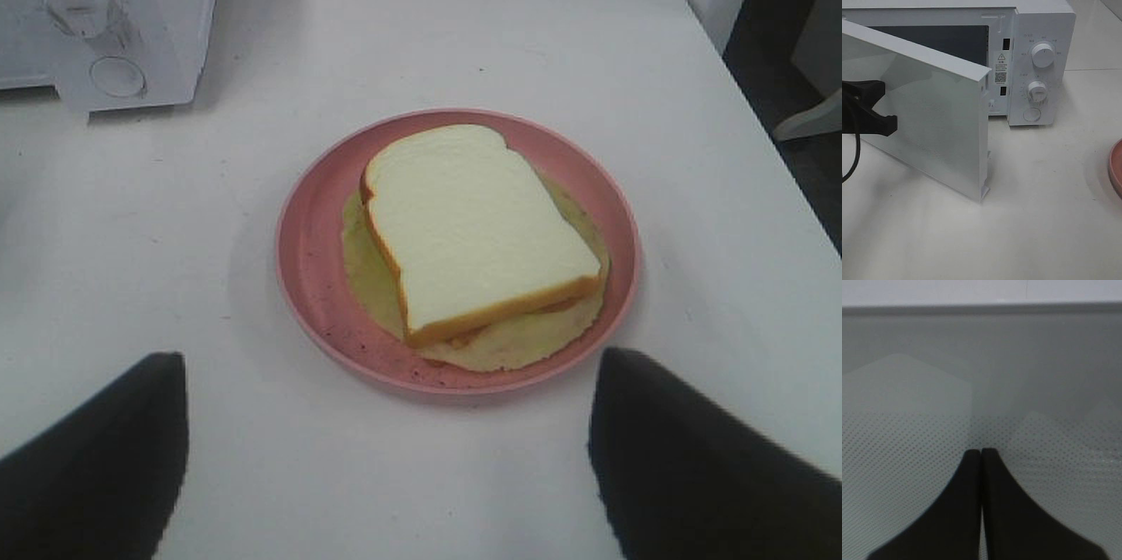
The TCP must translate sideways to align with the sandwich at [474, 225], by 5.2 cm right.
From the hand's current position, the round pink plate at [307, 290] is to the left.
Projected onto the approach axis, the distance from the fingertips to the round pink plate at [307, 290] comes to 27.2 cm.
